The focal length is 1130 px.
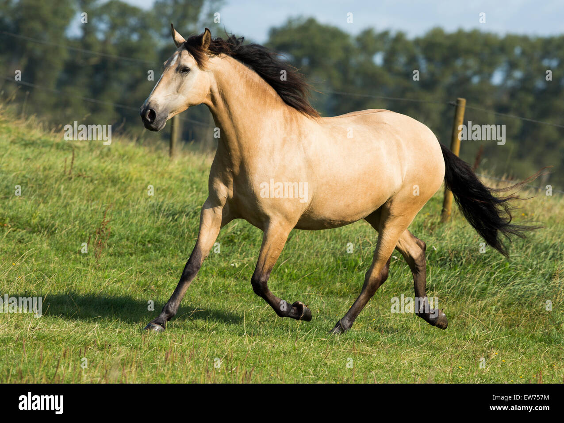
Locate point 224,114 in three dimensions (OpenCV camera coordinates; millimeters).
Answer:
(-479, -803, 9384)

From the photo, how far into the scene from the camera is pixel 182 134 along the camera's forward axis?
261 feet

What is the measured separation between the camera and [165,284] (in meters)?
12.6

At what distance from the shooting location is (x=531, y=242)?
608 inches

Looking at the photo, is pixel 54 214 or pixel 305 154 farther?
pixel 54 214

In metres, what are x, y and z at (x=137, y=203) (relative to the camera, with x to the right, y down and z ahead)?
(-2.08, -0.12, 16.36)

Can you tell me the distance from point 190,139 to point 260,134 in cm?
5961

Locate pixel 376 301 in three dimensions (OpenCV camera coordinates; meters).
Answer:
(1.12, 1.06, 13.37)

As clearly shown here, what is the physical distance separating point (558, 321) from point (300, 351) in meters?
4.66

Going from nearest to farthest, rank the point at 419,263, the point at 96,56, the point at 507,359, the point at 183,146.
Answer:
the point at 507,359
the point at 419,263
the point at 183,146
the point at 96,56

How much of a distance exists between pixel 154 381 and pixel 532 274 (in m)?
8.07

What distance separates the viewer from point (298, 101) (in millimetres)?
10070

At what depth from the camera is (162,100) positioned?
856 cm

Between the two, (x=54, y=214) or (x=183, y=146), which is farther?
(x=183, y=146)

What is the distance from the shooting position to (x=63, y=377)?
22.2ft

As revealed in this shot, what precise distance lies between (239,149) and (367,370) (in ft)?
6.92

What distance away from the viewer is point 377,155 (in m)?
10.6

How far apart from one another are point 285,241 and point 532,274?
18.1 ft

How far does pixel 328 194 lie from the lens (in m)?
10.0

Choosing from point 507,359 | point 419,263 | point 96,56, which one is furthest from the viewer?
point 96,56

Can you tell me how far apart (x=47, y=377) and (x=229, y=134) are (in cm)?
318

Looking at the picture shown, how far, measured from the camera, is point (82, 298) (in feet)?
36.2

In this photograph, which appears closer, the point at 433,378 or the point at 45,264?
the point at 433,378
